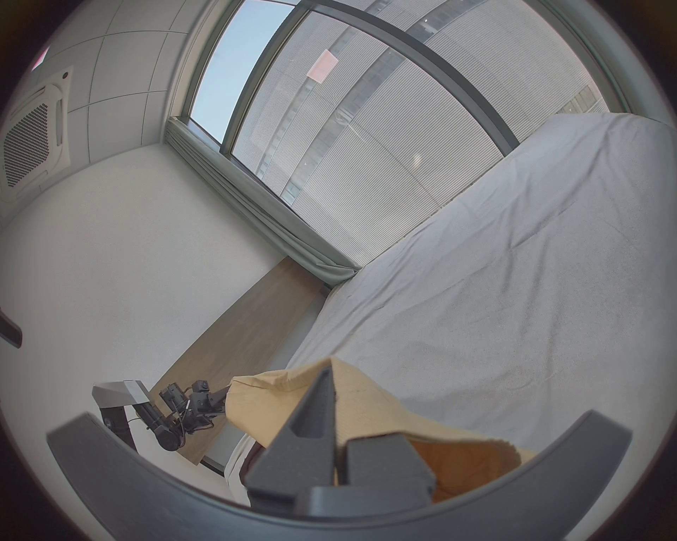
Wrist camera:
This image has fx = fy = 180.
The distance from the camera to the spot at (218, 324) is 36.1 inches.
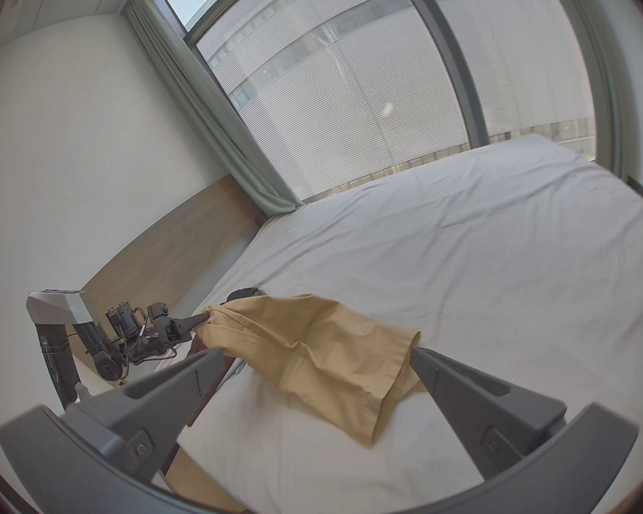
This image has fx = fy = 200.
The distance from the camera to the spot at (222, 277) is 42.4 inches.
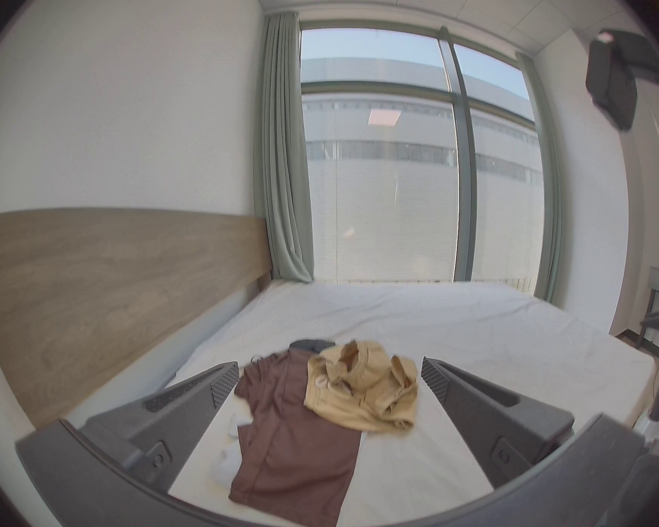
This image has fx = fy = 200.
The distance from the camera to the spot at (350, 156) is 58.0 inches.
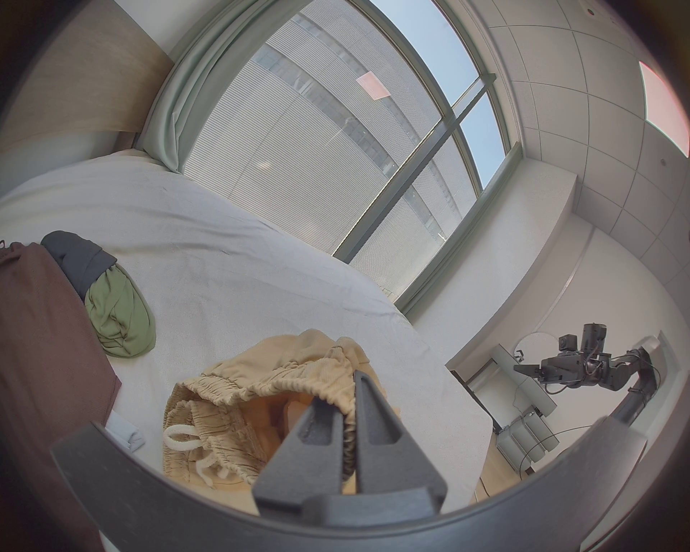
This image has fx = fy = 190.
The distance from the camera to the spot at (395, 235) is 65.5 inches.
